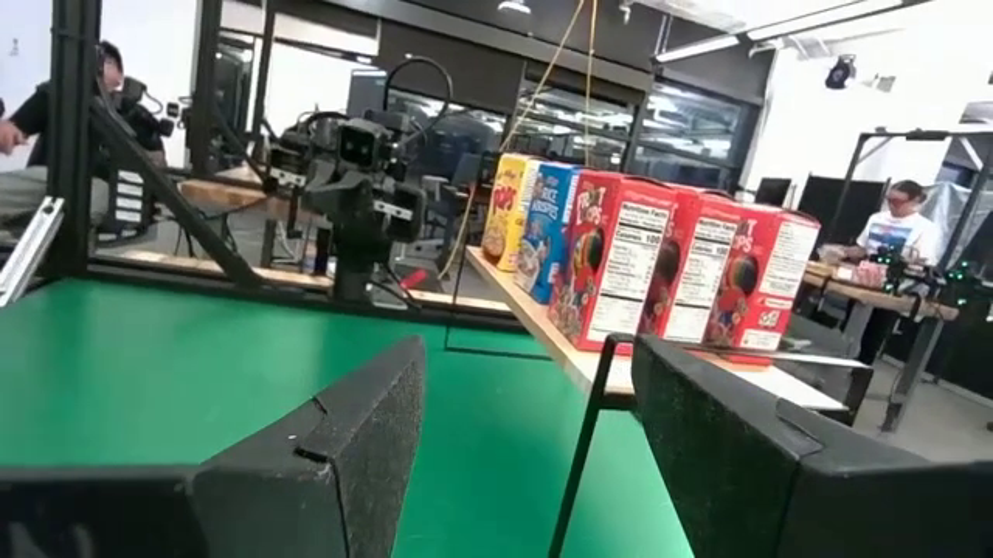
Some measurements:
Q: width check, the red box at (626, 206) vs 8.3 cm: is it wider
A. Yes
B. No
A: B. No
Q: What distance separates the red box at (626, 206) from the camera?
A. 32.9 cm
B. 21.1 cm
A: A. 32.9 cm
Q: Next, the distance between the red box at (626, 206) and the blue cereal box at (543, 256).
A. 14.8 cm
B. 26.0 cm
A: A. 14.8 cm
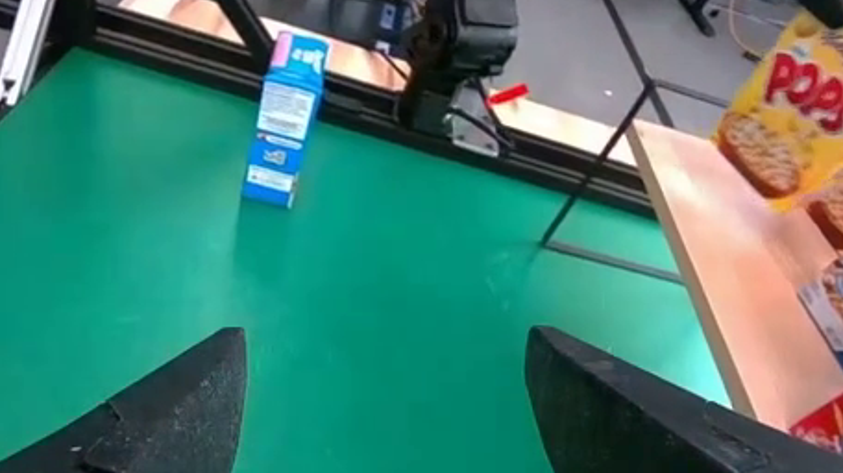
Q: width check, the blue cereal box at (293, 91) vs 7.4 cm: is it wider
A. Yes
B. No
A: B. No
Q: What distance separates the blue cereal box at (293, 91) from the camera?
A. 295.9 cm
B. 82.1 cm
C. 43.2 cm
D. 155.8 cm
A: C. 43.2 cm
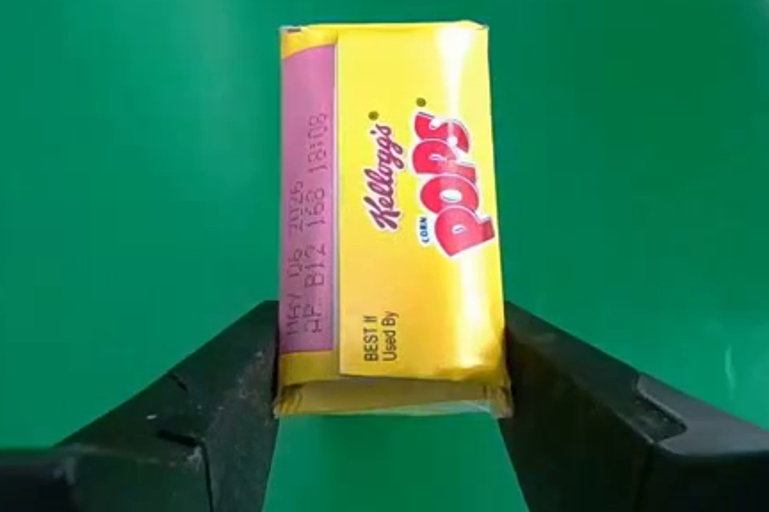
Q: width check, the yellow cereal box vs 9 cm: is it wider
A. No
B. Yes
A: A. No
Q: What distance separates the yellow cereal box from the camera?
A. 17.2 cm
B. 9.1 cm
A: B. 9.1 cm
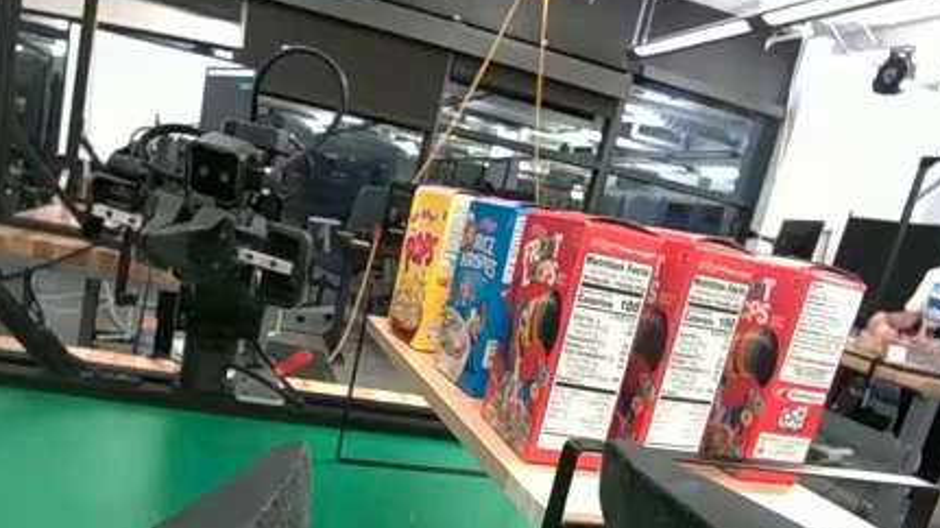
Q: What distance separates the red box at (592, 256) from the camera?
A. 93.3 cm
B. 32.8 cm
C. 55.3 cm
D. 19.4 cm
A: B. 32.8 cm
